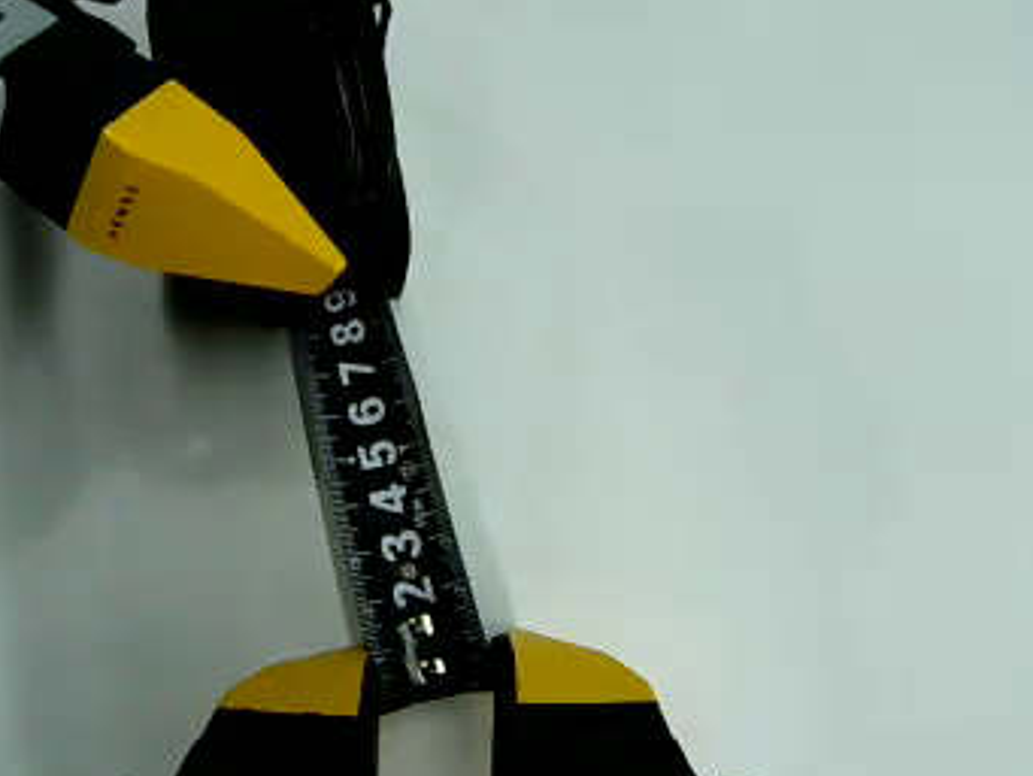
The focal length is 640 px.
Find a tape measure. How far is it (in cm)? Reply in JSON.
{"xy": [401, 565], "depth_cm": 11.3}
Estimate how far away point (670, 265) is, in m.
0.17
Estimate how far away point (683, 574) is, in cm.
13.2
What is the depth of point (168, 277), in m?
0.17
